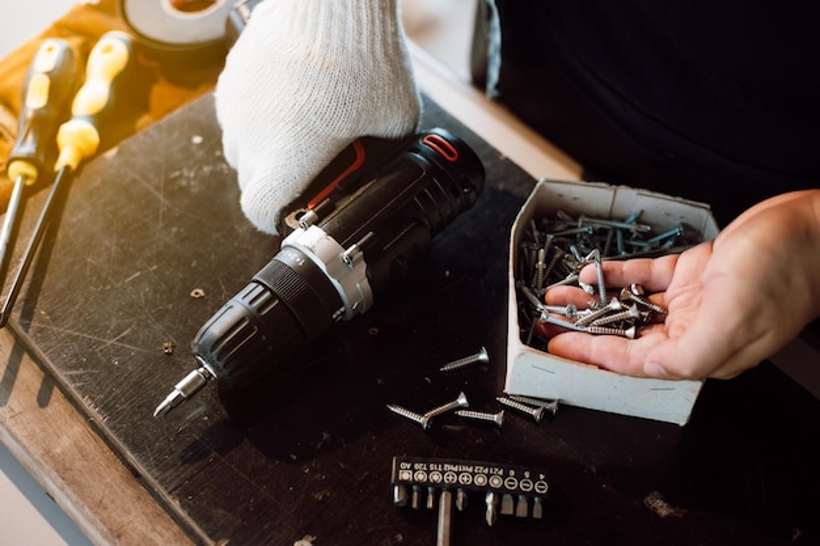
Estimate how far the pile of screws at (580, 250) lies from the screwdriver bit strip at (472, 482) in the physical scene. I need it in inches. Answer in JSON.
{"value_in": 6}
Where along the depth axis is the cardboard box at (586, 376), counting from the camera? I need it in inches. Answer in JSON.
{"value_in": 26}
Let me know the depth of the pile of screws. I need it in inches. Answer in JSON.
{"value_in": 28}
